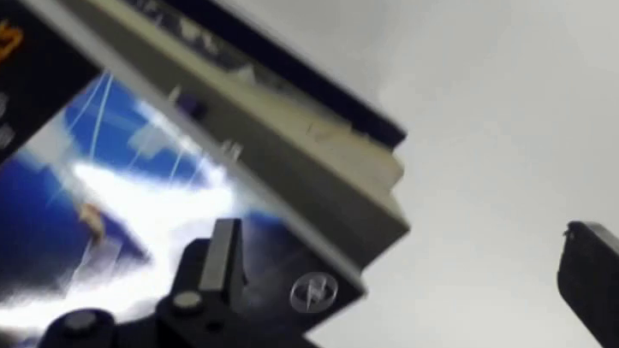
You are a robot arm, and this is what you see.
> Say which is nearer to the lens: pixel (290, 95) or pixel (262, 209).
pixel (262, 209)
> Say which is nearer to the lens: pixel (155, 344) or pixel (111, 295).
pixel (155, 344)
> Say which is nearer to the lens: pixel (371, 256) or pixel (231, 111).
pixel (231, 111)
